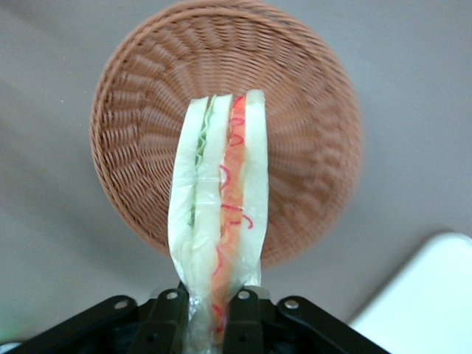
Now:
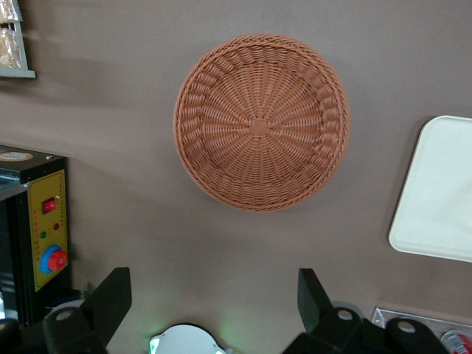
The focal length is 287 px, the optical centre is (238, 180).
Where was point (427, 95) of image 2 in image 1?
[458, 201]
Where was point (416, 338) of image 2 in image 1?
on the gripper
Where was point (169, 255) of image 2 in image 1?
[43, 255]
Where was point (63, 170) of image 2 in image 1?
out of view
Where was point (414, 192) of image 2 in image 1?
[383, 311]
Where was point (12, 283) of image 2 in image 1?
out of view
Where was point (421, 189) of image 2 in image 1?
[394, 311]
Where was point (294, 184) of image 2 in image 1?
hidden
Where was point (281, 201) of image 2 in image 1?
hidden
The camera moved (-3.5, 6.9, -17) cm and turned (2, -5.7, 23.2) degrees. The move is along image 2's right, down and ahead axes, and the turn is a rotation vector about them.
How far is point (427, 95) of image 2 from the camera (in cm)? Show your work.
Match in image 1: (458, 201)
Lens distortion: small
Corrected for the turn = (458, 201) rotated by (-2, 5.7, -23.2) degrees = (497, 111)
Parallax in x = 497 - 427 = 70 px
Pixels from centre = 497 - 238 = 259 px
Depth = (focal length · move right - pixels from centre · move ahead) / parallax = (287 · (-3.5) - 259 · (-17)) / 70 = (-1004.5 - (-4403)) / 70 = 3398.5 / 70 = 48.5 cm
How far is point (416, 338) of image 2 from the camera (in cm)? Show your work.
Match in image 1: it moves with the camera, so can't triangulate
Estimated depth ≈ 9.0 cm
